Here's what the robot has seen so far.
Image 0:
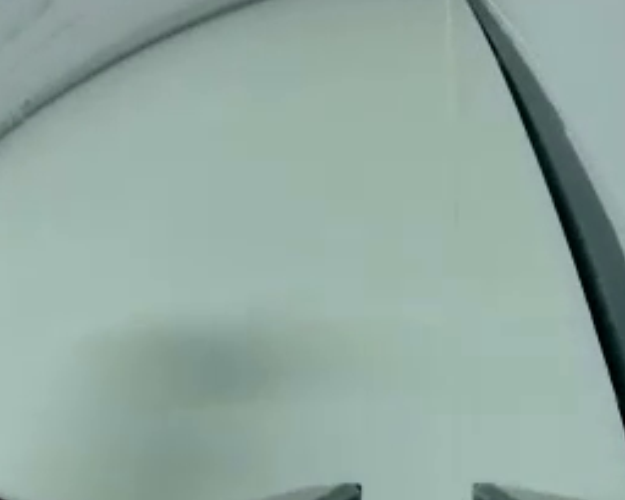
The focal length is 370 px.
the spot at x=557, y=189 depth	12.4 in
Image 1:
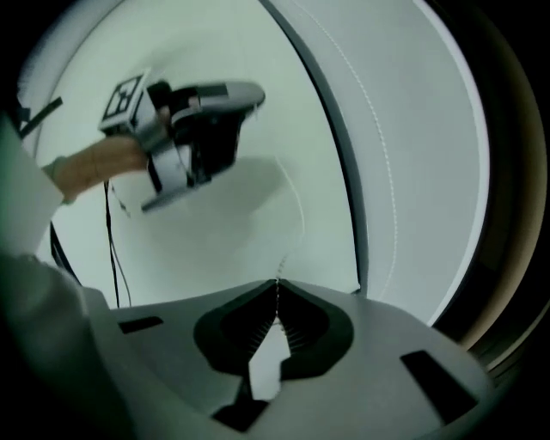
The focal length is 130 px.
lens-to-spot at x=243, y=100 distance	4.4 in
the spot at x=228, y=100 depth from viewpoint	4.2 in
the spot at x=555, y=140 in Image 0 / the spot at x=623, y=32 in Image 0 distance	6.4 in
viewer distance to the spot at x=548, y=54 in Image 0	14.8 in
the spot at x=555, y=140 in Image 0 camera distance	13.9 in
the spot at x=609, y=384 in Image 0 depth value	7.8 in
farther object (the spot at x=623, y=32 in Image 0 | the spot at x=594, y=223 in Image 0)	the spot at x=594, y=223 in Image 0
